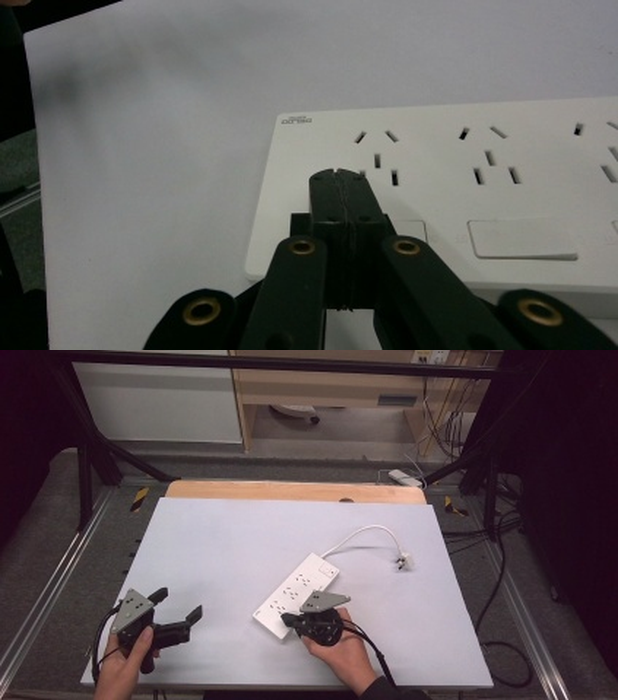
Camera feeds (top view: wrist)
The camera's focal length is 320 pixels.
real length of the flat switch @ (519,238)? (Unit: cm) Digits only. 3.1
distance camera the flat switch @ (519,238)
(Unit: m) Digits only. 0.103
